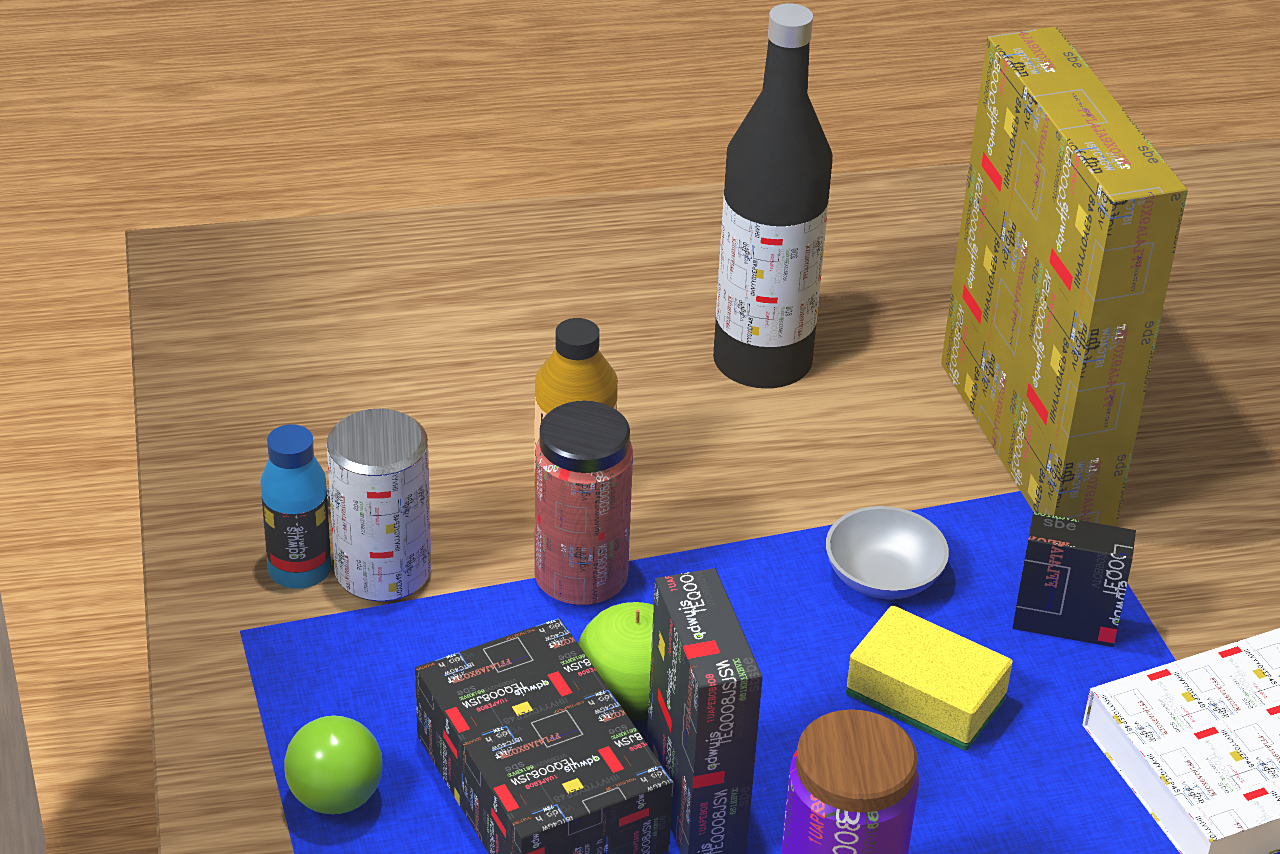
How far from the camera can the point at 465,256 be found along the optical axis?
2020 millimetres

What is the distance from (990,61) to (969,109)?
1820 millimetres

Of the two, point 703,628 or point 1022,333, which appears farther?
point 1022,333

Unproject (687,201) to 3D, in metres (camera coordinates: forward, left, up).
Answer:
(2.087, -0.039, 0.185)

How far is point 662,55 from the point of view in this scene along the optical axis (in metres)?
3.624

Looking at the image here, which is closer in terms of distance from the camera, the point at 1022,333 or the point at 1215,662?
the point at 1215,662

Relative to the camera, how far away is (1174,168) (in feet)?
7.043

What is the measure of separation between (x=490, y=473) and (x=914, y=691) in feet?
1.216

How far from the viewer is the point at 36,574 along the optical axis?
2778 mm

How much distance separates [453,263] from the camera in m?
2.012

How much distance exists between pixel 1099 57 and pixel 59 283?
1.512 meters

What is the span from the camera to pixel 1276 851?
1.576 meters

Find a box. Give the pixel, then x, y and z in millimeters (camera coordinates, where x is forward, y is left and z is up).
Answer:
(1059, 275), at (1697, -280, 101)

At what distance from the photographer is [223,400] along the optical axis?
73.82 inches

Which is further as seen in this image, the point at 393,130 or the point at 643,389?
the point at 393,130

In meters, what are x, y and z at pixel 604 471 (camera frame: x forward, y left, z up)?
(1.646, 0.023, -0.029)

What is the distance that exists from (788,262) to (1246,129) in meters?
1.873

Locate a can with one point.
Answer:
[380,504]

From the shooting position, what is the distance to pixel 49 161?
3.375 metres
